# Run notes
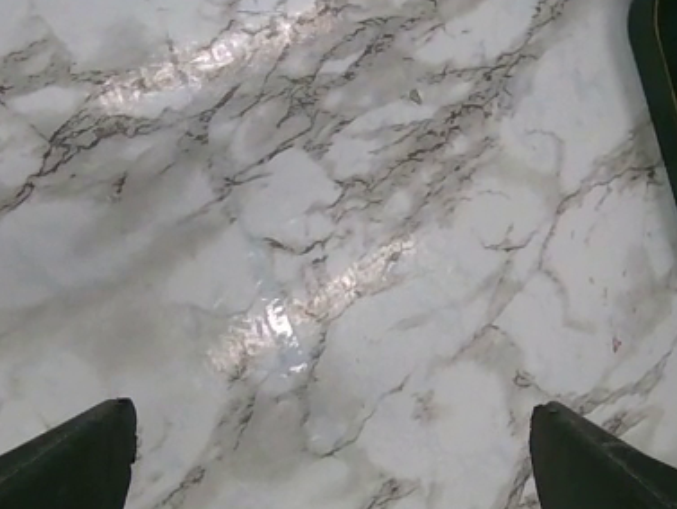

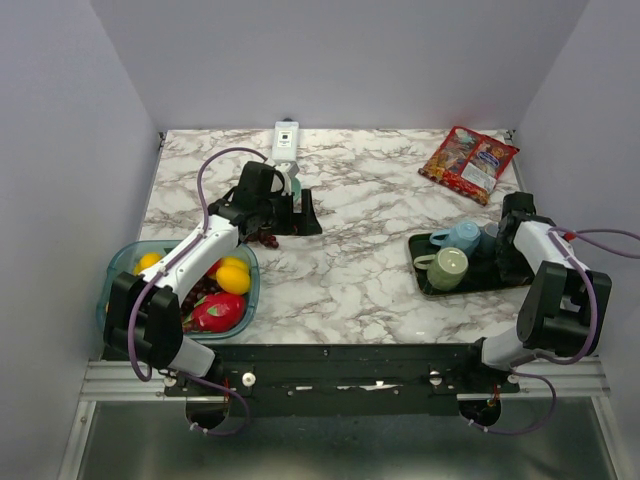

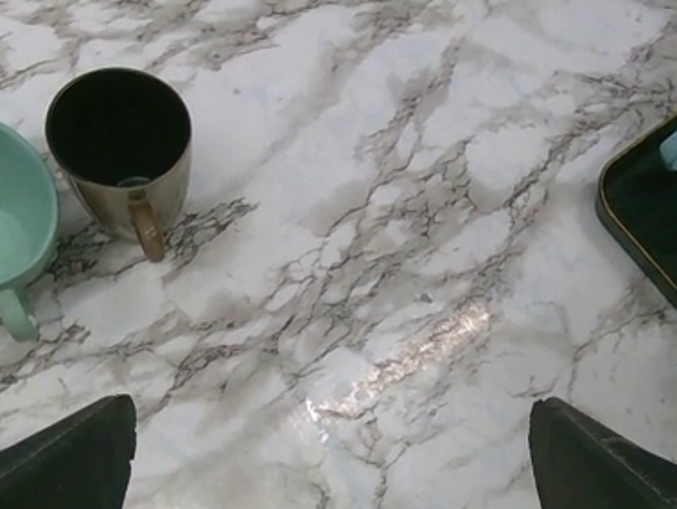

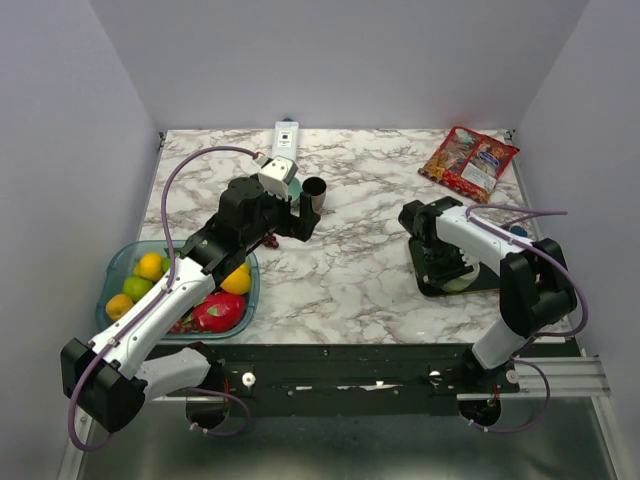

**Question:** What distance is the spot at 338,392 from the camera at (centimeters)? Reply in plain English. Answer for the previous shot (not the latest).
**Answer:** Measured from the camera, the spot at 338,392 is 39.6cm away.

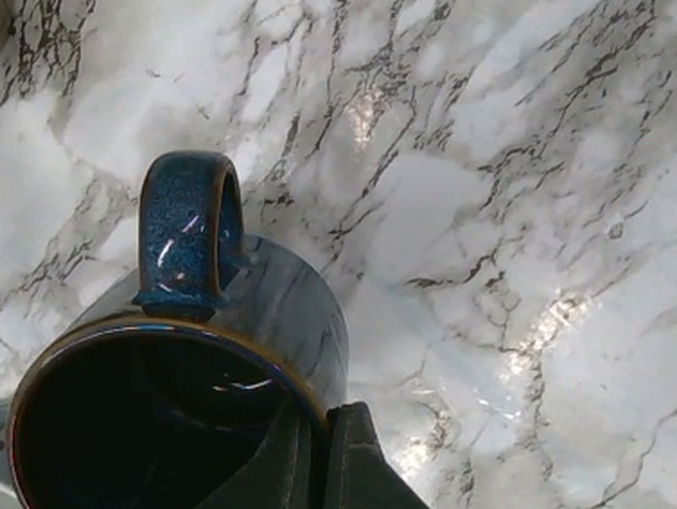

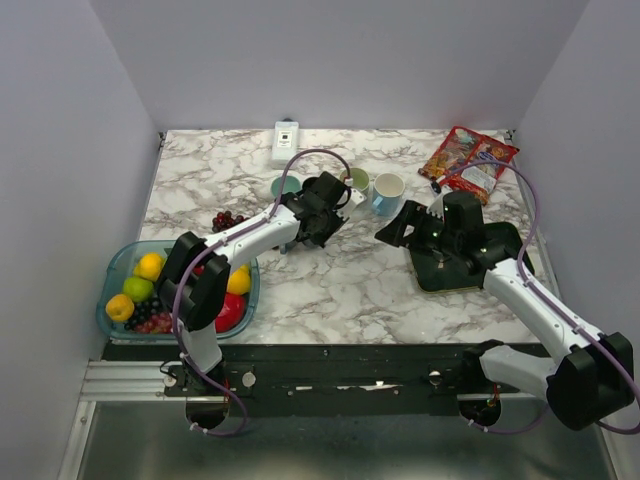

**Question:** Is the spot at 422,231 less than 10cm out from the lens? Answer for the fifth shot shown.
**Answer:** No.

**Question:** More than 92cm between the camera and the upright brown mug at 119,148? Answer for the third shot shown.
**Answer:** No.

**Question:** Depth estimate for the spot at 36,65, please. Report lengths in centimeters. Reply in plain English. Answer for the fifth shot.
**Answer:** The camera is separated from the spot at 36,65 by 22.0cm.

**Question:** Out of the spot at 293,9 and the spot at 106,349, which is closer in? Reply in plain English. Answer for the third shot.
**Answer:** Of the spot at 293,9 and the spot at 106,349, the one in front from the camera's view is the spot at 106,349.

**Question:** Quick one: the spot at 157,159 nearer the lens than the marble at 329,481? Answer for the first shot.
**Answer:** Yes.

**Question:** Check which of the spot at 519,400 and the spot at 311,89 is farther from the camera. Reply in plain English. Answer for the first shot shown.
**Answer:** Out of the spot at 519,400 and the spot at 311,89, the one further from the camera is the spot at 519,400.

